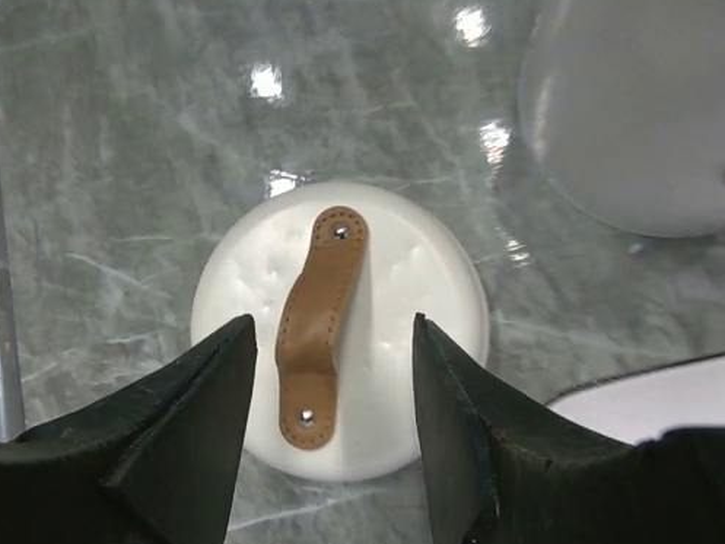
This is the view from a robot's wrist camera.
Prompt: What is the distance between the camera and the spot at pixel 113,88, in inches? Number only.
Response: 9.8

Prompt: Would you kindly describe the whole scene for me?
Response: Two black gripper fingers reach over a white, round, lid-like object with a brown strap handle held on by two metal studs. It rests on a shiny grey-green surface with pale, marble-like streaks and bright reflections. A smooth grey object is partly visible at the upper right, and part of a white object shows at the lower right.

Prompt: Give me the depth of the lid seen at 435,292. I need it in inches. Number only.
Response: 7.9

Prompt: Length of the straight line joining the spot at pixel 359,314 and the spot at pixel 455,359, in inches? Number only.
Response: 3.3

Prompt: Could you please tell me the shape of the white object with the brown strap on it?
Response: Round, like a disc

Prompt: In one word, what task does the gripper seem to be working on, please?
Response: Grasping

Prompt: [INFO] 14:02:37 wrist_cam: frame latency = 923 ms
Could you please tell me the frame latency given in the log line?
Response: 923 ms

